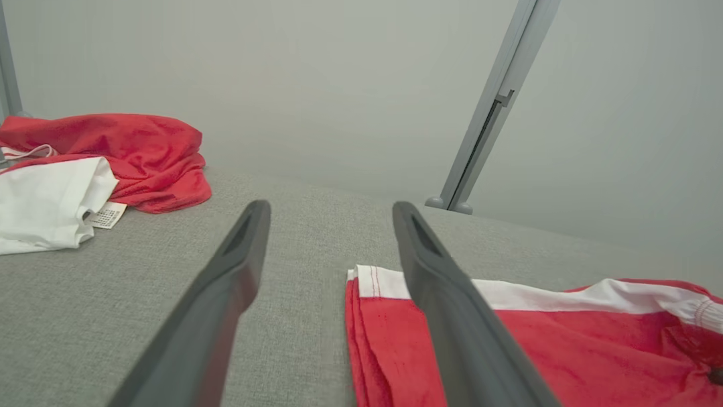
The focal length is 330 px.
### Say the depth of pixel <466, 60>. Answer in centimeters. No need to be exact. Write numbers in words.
sixty-two centimetres

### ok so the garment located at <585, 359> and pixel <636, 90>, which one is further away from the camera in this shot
pixel <636, 90>

